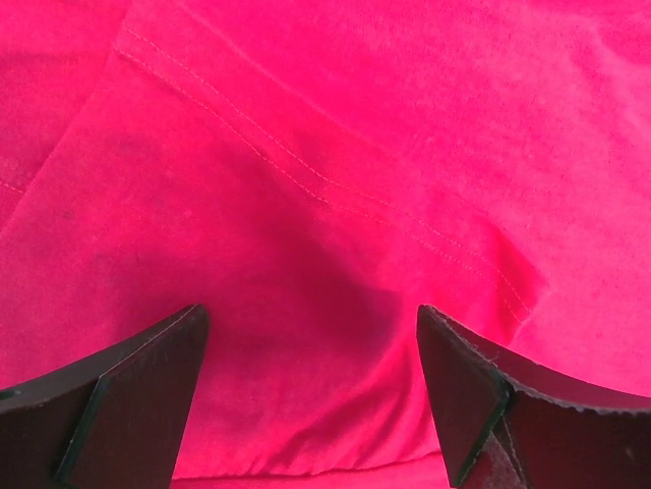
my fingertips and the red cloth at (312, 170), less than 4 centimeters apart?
Nope

